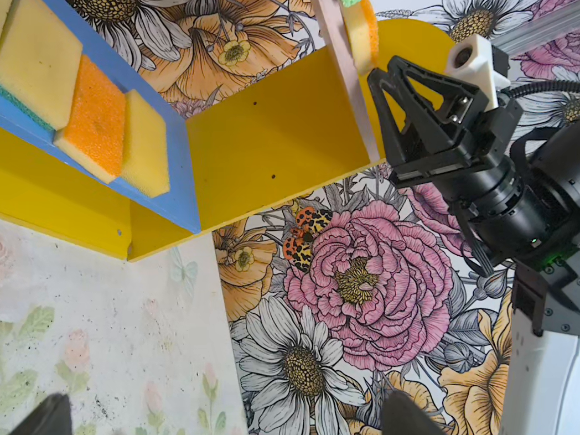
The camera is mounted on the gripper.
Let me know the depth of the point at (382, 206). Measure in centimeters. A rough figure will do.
About 92cm.

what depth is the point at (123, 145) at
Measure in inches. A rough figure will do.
About 15in.

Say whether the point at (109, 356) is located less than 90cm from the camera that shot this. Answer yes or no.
Yes.

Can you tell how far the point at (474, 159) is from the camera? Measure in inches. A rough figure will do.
About 12in.

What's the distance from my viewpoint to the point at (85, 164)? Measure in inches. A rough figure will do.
About 13in.

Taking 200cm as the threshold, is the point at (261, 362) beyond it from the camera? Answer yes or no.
No.

